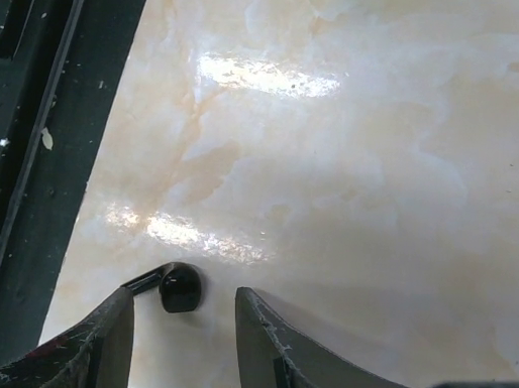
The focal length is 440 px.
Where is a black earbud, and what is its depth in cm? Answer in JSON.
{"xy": [176, 277], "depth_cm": 15.5}
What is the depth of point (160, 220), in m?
0.17
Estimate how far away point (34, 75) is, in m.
0.18
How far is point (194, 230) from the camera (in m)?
0.16
